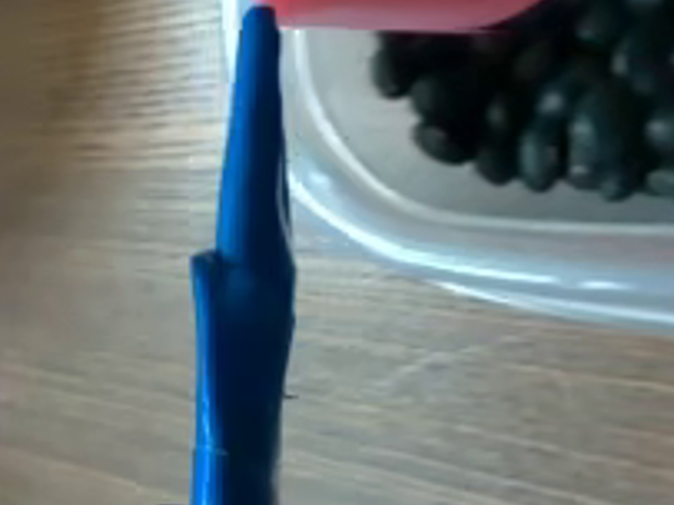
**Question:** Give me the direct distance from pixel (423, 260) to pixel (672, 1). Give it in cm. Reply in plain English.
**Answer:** The vector from pixel (423, 260) to pixel (672, 1) has a length of 5.6cm.

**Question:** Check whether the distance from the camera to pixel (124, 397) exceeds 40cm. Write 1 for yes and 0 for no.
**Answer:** 0

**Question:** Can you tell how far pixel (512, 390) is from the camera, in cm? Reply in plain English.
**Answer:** The distance between the lens and pixel (512, 390) is 22.2cm.

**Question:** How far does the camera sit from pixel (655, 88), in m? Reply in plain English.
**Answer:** In camera coordinates, pixel (655, 88) has a depth of 0.161m.

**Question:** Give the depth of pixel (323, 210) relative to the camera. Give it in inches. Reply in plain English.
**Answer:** Measured from the camera, pixel (323, 210) is 6.3in away.

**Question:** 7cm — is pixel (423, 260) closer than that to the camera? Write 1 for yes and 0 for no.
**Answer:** 0

